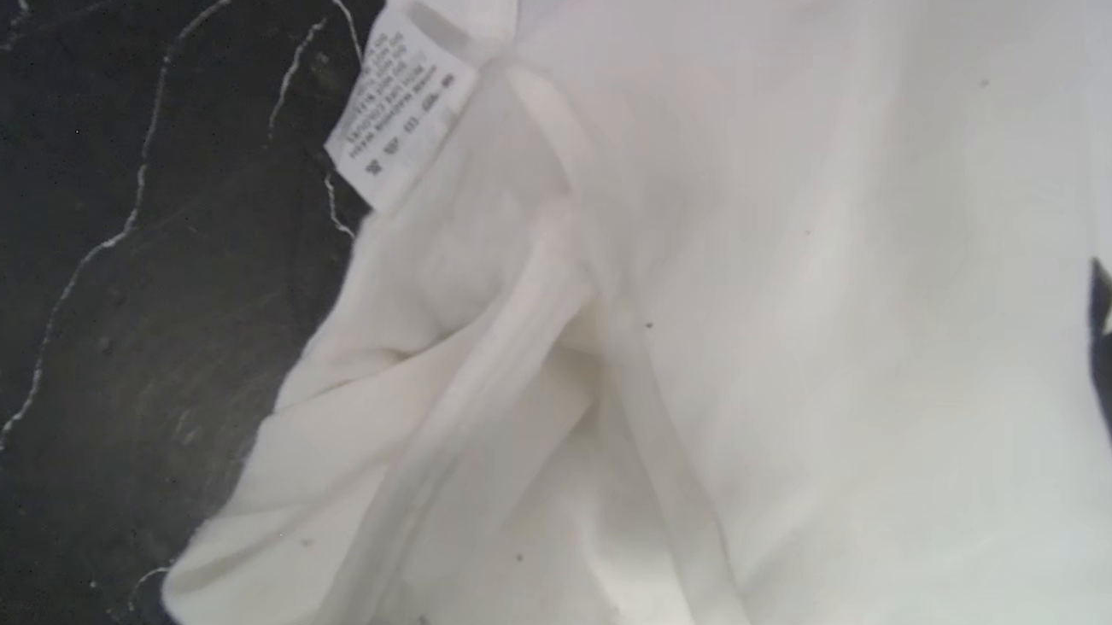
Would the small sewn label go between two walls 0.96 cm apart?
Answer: Nope.
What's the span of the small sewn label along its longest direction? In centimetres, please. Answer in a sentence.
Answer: Tip to tip, the small sewn label measures about 3.1 cm.
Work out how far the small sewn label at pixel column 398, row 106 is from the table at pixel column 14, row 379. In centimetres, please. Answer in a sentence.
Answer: The actual distance between the small sewn label and the table is close to 10.2 cm.
